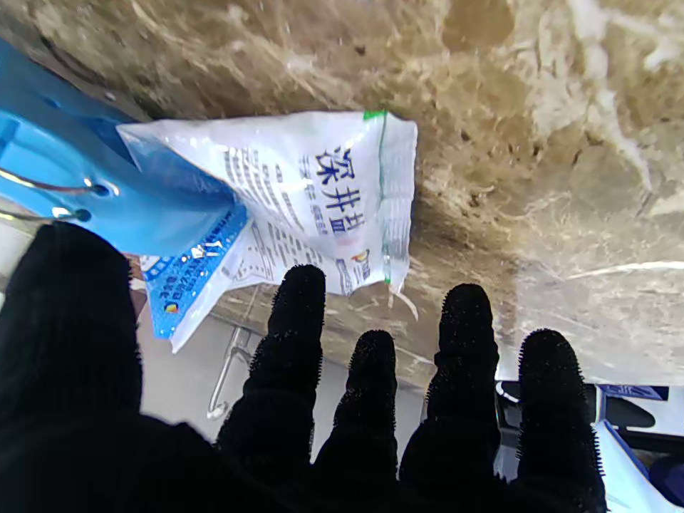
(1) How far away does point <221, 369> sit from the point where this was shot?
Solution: Roughly 0.534 m.
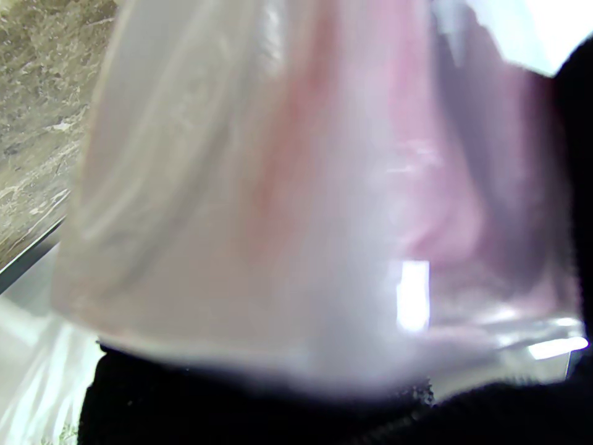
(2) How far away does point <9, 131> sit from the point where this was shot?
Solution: Roughly 0.236 m.
